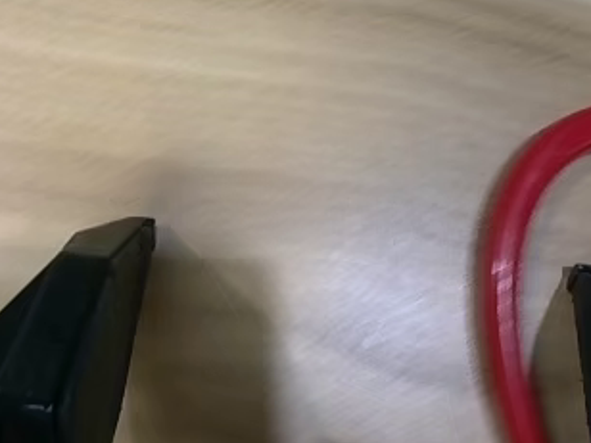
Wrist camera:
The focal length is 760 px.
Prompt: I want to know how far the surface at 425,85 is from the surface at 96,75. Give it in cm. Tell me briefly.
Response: Approximately 5.7cm.

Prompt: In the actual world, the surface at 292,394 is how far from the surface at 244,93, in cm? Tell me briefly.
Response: My estimate is 5.4cm.

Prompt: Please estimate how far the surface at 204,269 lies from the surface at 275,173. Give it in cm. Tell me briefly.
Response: roughly 2.1cm

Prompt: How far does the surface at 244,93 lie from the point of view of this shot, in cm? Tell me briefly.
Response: Looks like 13.3cm.

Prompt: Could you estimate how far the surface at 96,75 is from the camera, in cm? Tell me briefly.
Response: Approximately 13.3cm.

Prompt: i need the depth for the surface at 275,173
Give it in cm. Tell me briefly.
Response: That's 13.4cm.

